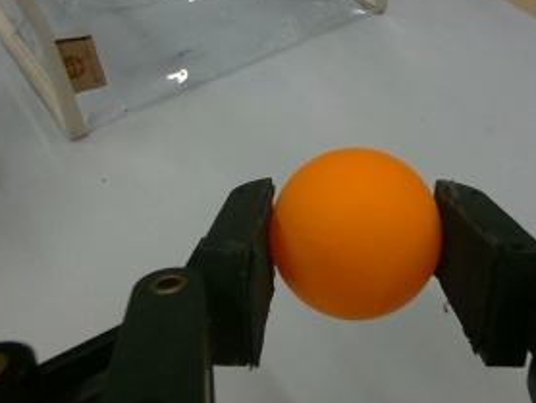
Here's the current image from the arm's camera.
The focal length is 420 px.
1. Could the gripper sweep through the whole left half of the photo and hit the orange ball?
no
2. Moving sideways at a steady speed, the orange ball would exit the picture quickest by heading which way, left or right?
right
